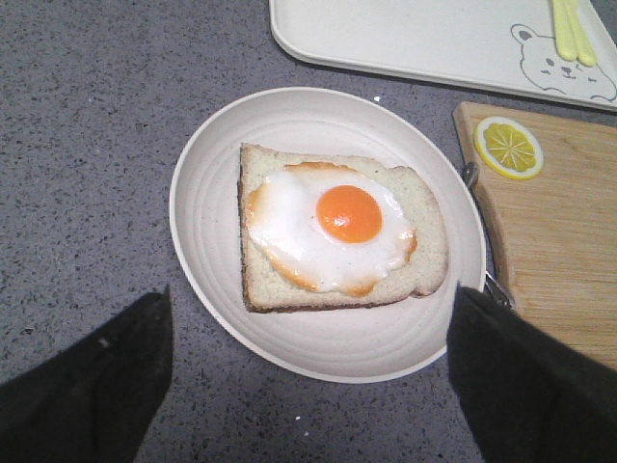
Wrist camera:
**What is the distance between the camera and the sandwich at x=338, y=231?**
approximately 28.0 cm

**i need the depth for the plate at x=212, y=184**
approximately 29.4 cm

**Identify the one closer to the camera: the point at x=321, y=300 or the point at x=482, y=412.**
the point at x=482, y=412

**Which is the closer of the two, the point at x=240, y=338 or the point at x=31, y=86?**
the point at x=240, y=338

